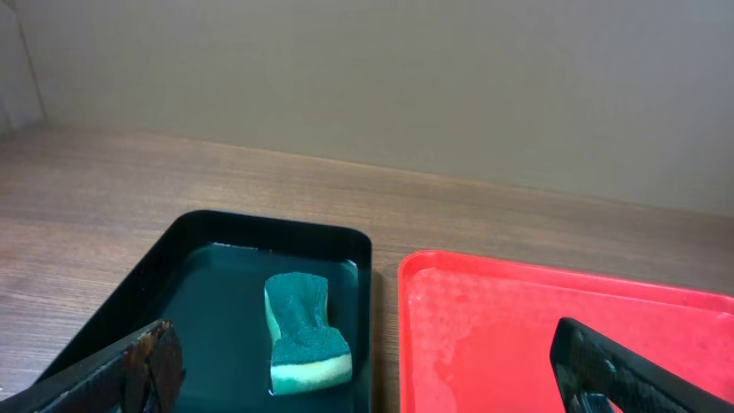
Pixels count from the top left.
Which of the spot at (x=486, y=202) and the spot at (x=94, y=299) is at the greater distance from the camera? The spot at (x=486, y=202).
What's the depth to the spot at (x=22, y=314)? 28.2 cm.
Depth of the spot at (x=669, y=195) minus depth of the spot at (x=228, y=208)? 18.5 cm.
For this image, determine the depth of the spot at (x=459, y=114). 57.9 cm.
Is the spot at (x=474, y=166) out past 80 cm from the camera? No.
